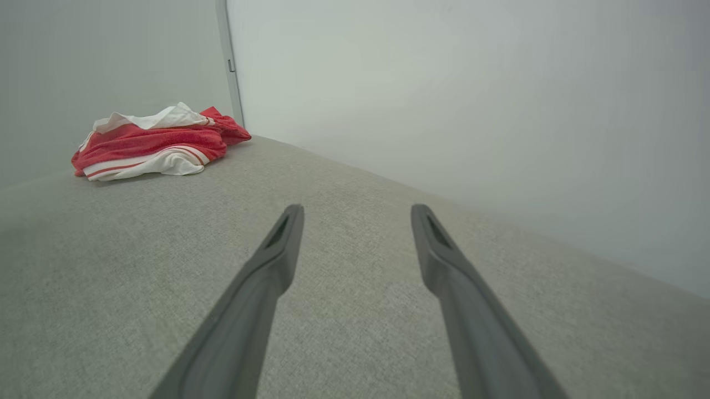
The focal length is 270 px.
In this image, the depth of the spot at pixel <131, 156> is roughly 0.356 metres.
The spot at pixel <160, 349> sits 0.164 metres from the camera.
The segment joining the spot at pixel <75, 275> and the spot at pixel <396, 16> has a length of 0.581 metres.
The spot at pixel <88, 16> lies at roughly 0.557 metres from the camera.
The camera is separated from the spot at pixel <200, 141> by 0.396 metres.
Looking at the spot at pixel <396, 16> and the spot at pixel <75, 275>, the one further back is the spot at pixel <396, 16>.
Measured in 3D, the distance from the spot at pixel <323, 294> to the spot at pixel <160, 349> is 0.109 metres.
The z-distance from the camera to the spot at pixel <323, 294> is 0.203 metres.
